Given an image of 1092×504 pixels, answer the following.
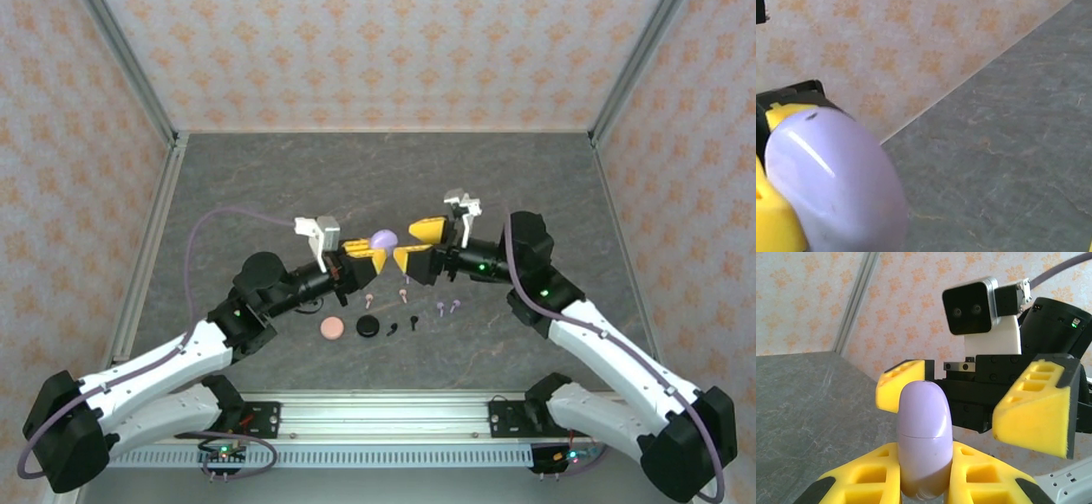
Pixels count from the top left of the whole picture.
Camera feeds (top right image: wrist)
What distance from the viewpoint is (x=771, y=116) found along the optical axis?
0.513 ft

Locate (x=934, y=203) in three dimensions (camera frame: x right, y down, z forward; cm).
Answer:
(1.3, 10.2, 55.4)

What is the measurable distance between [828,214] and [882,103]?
0.699 m

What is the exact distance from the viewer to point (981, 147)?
0.590 meters

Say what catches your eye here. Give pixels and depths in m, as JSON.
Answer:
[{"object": "case", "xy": [838, 191], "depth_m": 0.098}]

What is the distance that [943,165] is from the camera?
603 millimetres

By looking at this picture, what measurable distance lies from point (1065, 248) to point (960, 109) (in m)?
0.316

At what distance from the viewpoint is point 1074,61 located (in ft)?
2.036

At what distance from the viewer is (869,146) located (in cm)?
10.4

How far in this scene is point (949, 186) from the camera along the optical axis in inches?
22.23

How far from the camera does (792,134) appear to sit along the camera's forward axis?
0.343 feet

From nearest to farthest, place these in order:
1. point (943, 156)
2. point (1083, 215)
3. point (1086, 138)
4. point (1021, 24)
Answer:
1. point (1083, 215)
2. point (1086, 138)
3. point (943, 156)
4. point (1021, 24)

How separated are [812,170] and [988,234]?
401 mm

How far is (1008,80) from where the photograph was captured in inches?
26.66

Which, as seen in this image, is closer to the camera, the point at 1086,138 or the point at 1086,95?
the point at 1086,138

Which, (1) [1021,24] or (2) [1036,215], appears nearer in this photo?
(2) [1036,215]

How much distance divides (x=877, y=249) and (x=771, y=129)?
0.259 ft

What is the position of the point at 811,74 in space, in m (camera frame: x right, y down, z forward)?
(-0.204, -0.093, 0.721)
